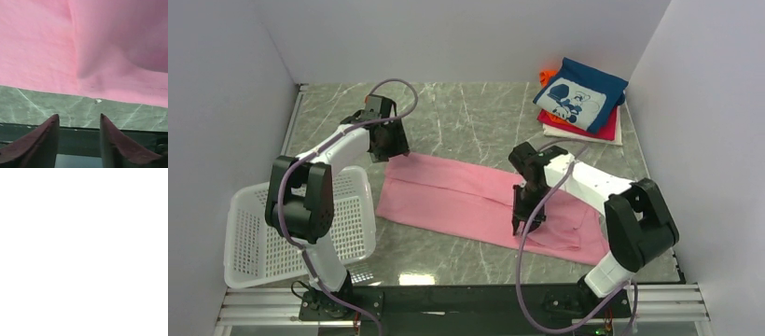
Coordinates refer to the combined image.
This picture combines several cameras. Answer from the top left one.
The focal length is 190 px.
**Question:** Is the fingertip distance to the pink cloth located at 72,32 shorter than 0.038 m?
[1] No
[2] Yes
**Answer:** 1

